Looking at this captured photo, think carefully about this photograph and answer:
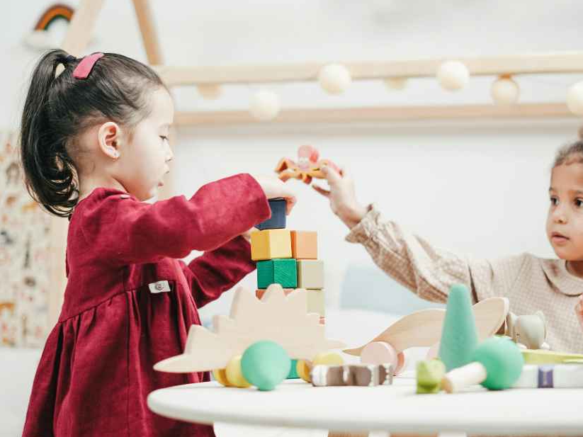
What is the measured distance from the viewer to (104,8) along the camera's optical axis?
2229 millimetres

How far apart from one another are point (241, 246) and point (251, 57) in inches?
45.1

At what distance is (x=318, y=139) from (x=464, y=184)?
382mm

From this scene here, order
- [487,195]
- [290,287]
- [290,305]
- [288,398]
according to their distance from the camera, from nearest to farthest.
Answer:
[288,398], [290,305], [290,287], [487,195]

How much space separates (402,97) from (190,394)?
1504 mm

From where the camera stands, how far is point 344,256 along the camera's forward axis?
206 cm

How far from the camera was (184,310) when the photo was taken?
97 cm

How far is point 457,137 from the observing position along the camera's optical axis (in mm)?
1999

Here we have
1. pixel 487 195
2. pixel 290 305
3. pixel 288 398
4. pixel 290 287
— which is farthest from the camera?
pixel 487 195

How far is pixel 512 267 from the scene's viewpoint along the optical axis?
4.65 feet

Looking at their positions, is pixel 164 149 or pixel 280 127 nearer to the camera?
pixel 164 149

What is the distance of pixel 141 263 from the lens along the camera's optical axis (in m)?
0.92

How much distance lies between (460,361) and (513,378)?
0.06 m

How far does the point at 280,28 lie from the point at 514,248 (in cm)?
82

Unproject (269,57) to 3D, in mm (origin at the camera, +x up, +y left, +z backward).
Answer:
(419, 57, -2132)

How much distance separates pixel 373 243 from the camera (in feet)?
4.42

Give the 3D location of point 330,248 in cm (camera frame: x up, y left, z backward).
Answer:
(-8, -10, -206)

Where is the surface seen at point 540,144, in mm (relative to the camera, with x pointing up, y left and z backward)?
(181, -603, -1950)

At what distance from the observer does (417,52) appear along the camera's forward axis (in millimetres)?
2051

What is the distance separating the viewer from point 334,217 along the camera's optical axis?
2056 mm

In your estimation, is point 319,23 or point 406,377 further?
point 319,23

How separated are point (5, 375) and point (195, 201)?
5.33 ft
